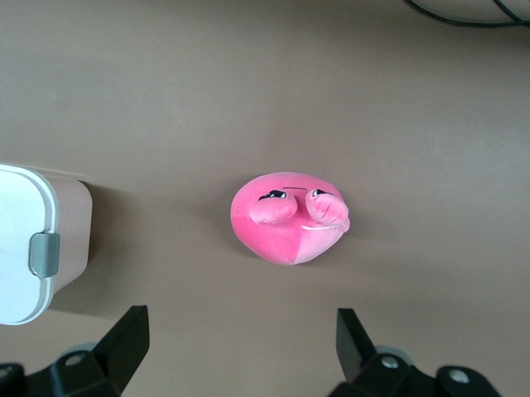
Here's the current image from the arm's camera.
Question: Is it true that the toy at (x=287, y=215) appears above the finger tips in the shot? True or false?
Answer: True.

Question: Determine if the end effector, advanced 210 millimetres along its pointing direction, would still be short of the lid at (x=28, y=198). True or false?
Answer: True.

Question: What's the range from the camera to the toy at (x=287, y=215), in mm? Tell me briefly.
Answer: 403 millimetres.

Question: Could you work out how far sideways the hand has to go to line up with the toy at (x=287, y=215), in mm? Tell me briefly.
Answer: Best guess: 39 millimetres right.

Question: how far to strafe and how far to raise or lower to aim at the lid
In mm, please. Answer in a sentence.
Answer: It needs 321 millimetres left and 28 millimetres up.

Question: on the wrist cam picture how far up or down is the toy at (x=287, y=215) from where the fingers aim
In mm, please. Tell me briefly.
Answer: Roughly 12 millimetres up.

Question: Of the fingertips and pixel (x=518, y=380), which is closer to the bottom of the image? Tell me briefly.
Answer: Pixel (x=518, y=380) is closer to the bottom edge than the fingertips.

